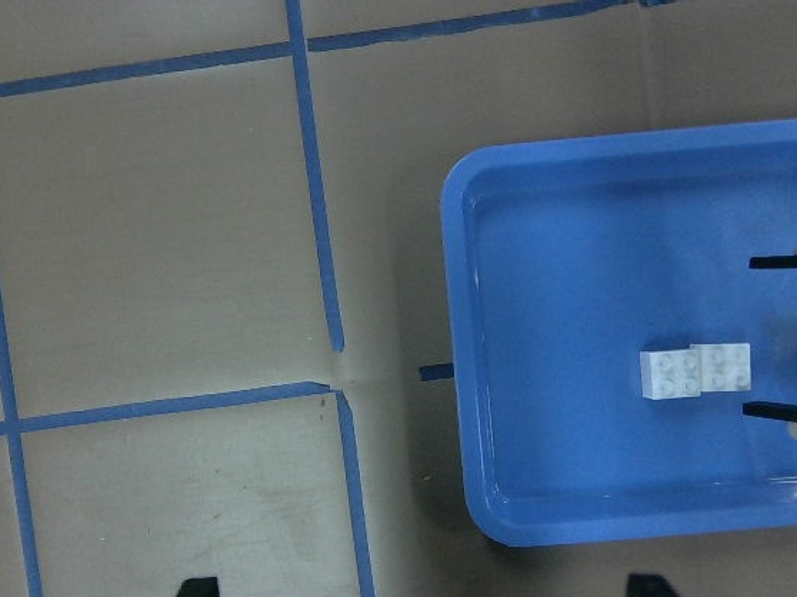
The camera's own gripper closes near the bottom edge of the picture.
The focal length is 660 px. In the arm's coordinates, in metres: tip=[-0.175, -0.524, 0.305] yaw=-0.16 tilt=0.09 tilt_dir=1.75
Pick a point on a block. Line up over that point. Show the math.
Block: at (672, 377)
Going straight down, the gripper lands at: (406, 417)
Error right in the picture ≈ 0.178 m
Error up in the picture ≈ 0.029 m
Picture right, in the arm's axes = (cos(yaw), sin(yaw)) = (cos(-0.16), sin(-0.16)) = (0.987, -0.159)
Picture up, in the arm's axes = (-sin(yaw), cos(yaw)) = (0.159, 0.987)
Move = error right · picture right + error up · picture up = 0.178 · (0.987, -0.159) + 0.029 · (0.159, 0.987) = (0.180, 0.000) m
Target = tip + move = (-0.175, -0.524) + (0.180, 0.000) = (0.005, -0.524) m
Length of the move = √(0.180² + 0.000²) = 0.180 m
Lined up before the move (within 0.02 m)? 0.180 ≥ 0.02, so no
